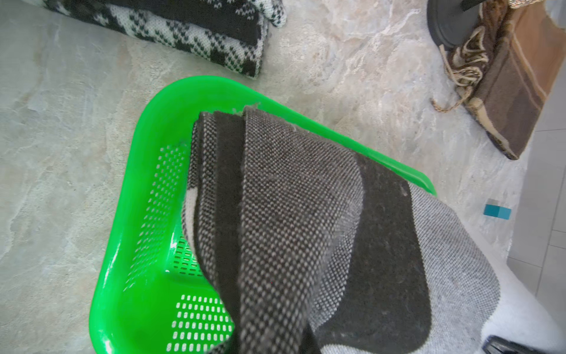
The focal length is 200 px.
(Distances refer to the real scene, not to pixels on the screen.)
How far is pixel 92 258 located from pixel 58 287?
0.044m

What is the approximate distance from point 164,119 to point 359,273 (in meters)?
0.172

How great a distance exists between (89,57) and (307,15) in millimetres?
268

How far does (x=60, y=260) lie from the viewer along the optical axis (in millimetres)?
222

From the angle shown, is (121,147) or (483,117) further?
(483,117)

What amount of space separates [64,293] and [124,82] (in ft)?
0.777

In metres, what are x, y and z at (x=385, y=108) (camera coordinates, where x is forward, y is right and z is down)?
(0.345, 0.188, -0.119)

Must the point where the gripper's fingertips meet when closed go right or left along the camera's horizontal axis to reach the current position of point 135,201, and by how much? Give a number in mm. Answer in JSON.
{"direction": "left", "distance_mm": 112}

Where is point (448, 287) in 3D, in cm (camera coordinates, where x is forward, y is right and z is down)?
(14.9, 13.0, 7.5)

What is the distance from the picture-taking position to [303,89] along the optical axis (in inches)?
11.44

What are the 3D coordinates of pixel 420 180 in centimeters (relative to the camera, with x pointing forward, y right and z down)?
(26.7, 19.3, -0.1)

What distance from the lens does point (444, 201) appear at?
431 mm

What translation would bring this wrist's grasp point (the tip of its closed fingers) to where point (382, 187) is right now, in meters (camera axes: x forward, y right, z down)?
(0.044, 0.074, -0.046)

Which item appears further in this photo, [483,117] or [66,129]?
[483,117]

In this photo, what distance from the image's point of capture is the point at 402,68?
0.346m

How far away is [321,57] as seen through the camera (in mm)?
294

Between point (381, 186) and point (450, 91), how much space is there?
41.1 centimetres

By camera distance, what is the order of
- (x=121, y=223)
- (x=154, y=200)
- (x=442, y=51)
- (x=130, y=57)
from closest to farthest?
(x=121, y=223) < (x=154, y=200) < (x=130, y=57) < (x=442, y=51)

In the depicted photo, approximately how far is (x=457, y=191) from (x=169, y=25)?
1.942 ft

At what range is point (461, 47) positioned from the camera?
0.371 metres

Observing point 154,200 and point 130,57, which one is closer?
point 154,200

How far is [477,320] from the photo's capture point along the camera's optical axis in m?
0.165

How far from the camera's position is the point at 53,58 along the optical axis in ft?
0.652

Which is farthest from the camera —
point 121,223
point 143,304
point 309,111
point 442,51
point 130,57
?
point 442,51

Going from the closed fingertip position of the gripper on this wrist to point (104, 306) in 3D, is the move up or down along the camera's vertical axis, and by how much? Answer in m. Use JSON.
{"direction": "down", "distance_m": 0.042}

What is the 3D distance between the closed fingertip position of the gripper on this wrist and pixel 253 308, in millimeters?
43

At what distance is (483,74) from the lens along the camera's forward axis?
0.375 m
